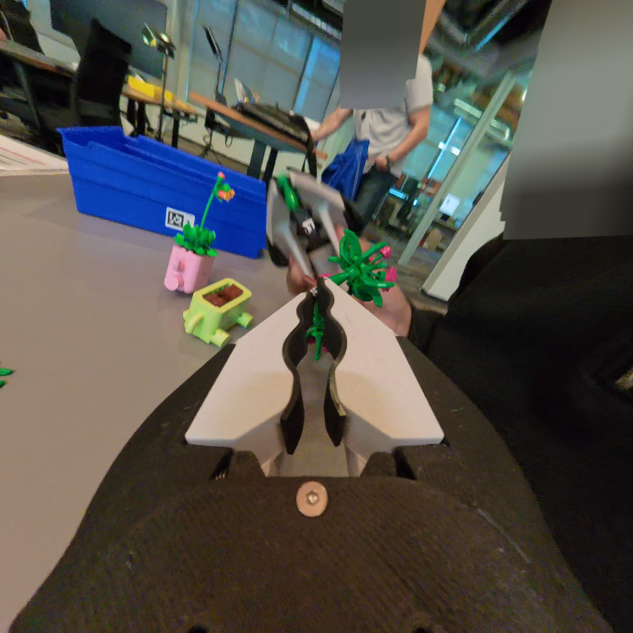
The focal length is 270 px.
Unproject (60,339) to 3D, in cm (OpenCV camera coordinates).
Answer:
(-20.7, 1.8, 21.5)

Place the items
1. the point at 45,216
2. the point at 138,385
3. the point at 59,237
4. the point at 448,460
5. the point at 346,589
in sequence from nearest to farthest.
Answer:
the point at 346,589
the point at 448,460
the point at 138,385
the point at 59,237
the point at 45,216

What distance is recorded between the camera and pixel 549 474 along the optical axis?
171 millimetres

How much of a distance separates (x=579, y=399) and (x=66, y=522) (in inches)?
12.12

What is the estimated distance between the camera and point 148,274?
332 millimetres

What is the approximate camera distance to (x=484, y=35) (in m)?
2.728

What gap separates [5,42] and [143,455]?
3004mm

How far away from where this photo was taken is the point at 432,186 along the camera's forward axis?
15.622 ft

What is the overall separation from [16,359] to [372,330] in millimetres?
252

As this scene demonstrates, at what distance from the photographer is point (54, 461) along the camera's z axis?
152 millimetres

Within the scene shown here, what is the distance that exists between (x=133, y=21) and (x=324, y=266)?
647.9 centimetres

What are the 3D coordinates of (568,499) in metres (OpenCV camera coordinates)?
(0.149, 0.108, 0.158)

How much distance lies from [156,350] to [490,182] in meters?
3.344

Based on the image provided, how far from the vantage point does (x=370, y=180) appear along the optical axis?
1776 mm

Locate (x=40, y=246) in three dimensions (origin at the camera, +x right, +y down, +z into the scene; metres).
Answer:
(-0.308, -0.078, 0.298)

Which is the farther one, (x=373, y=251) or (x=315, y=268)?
(x=315, y=268)

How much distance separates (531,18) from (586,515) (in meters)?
4.605

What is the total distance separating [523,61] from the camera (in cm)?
275.7

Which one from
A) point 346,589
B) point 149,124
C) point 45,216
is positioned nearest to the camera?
point 346,589

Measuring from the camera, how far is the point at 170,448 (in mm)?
62

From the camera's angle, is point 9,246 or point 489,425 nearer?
point 489,425

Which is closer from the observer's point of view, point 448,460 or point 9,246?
point 448,460

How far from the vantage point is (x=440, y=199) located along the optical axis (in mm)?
3601
